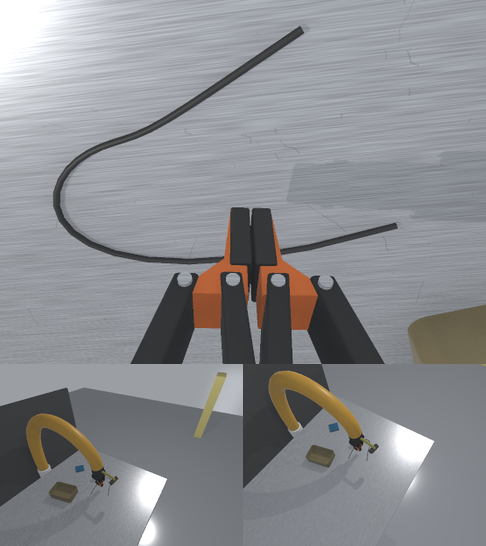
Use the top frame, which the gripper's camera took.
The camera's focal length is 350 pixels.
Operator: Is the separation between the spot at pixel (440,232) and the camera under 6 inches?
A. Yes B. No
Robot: B
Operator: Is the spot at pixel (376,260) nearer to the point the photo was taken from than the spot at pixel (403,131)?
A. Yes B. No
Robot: B
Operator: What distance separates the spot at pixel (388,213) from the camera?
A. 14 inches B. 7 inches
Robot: B
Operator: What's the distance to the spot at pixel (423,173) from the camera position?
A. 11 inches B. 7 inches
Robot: B
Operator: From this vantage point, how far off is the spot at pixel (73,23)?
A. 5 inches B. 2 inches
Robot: A
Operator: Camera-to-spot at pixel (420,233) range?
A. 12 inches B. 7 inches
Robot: B
